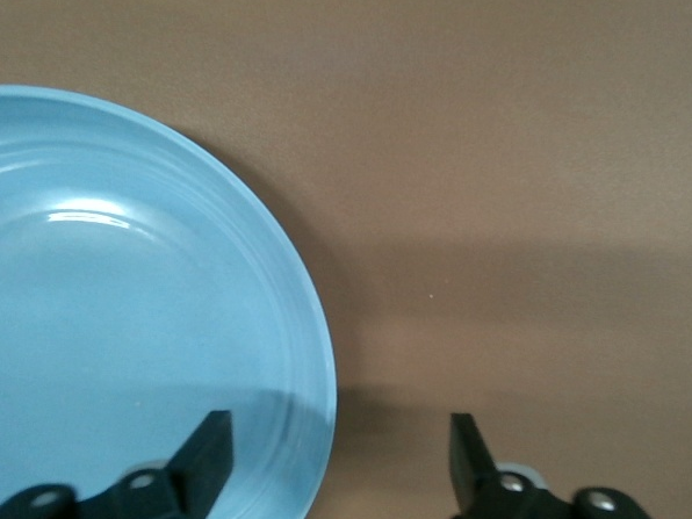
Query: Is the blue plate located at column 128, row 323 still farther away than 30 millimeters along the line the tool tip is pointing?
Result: No
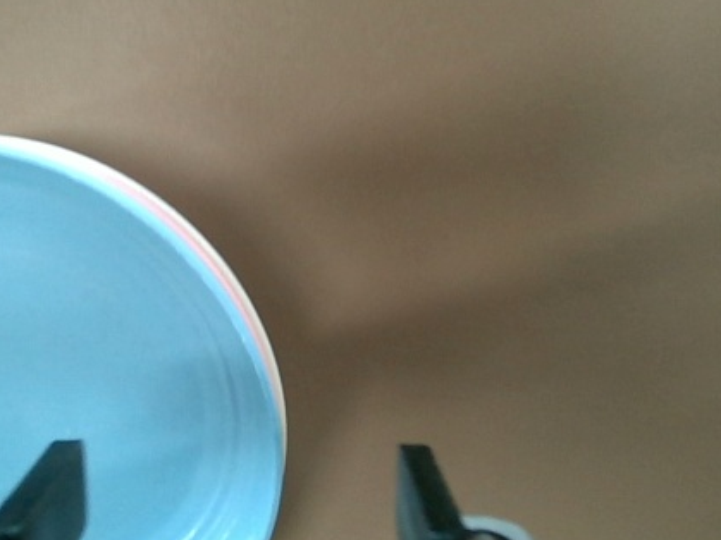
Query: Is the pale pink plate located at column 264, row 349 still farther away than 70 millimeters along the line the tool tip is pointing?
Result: No
